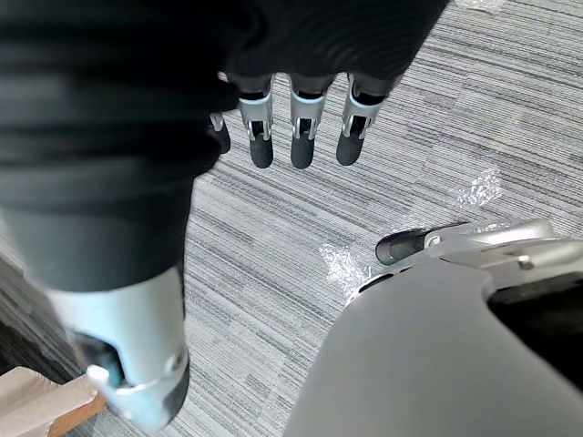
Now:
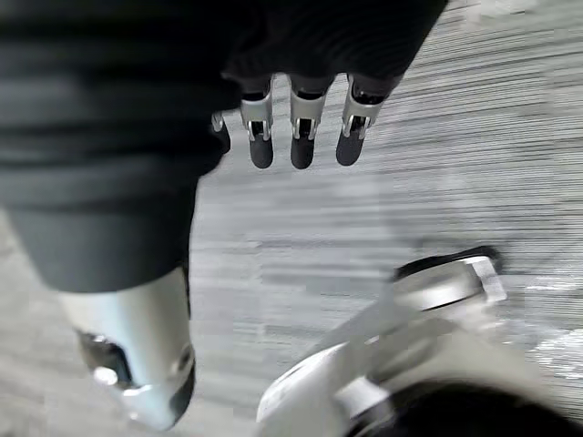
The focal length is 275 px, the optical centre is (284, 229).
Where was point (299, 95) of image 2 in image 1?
on the gripper
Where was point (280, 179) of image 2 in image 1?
hidden
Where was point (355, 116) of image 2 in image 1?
on the gripper
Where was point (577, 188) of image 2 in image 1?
[443, 186]
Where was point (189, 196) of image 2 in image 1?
on the gripper
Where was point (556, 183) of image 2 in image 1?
[429, 176]
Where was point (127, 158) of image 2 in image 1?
on the gripper
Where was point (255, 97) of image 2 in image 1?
on the gripper
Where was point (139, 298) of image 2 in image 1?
on the gripper
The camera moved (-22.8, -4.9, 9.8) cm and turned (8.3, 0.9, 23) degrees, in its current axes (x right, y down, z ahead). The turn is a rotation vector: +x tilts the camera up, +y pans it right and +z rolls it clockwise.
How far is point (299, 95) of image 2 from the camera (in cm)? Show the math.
Same point in image 1: it moves with the camera, so can't triangulate
Depth ≈ 13.9 cm
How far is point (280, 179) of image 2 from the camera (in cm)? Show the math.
Same point in image 1: hidden, so can't triangulate
Depth ≈ 61.6 cm
